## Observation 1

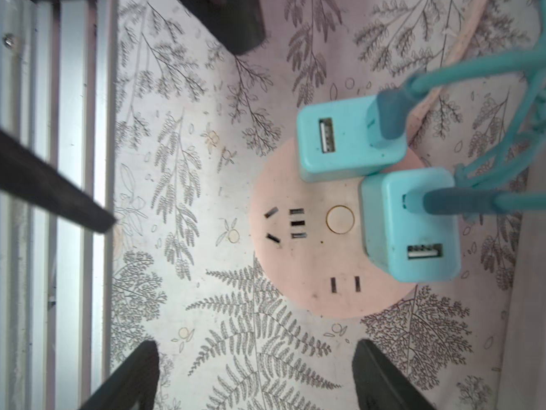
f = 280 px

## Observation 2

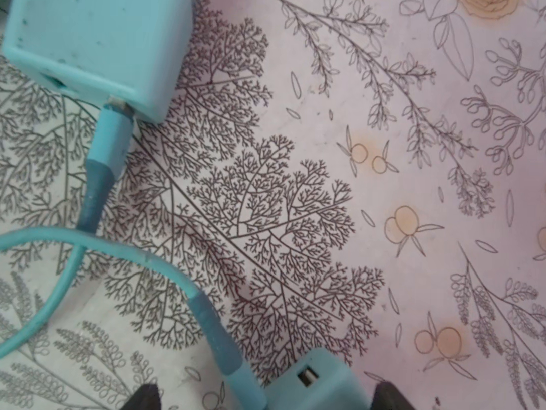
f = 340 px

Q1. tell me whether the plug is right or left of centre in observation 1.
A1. right

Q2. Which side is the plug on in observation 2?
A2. left

